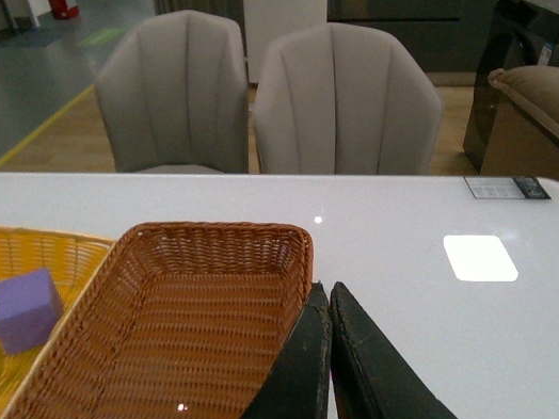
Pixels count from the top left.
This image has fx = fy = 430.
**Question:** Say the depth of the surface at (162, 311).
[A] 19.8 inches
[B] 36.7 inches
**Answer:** [A] 19.8 inches

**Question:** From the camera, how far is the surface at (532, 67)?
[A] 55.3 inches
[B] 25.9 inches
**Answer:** [A] 55.3 inches

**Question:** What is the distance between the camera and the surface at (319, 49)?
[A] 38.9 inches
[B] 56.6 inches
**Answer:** [A] 38.9 inches

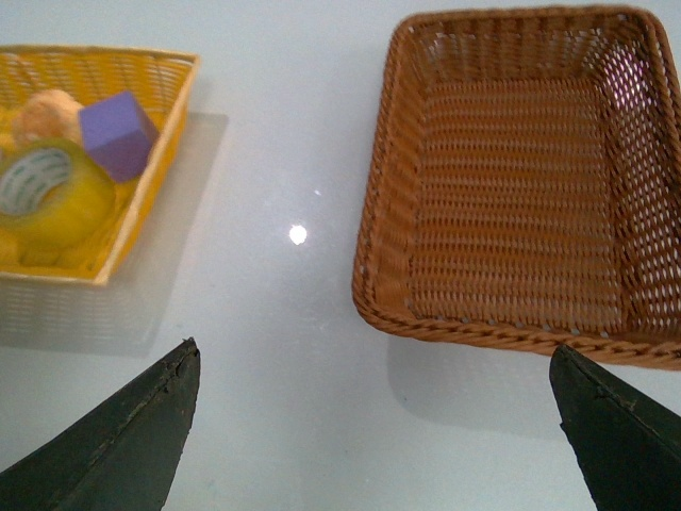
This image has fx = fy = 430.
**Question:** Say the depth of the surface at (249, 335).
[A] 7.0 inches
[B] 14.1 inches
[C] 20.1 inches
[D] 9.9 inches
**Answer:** [B] 14.1 inches

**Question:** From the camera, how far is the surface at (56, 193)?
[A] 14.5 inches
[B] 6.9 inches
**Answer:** [A] 14.5 inches

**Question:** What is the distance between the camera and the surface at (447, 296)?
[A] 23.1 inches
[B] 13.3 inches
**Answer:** [B] 13.3 inches

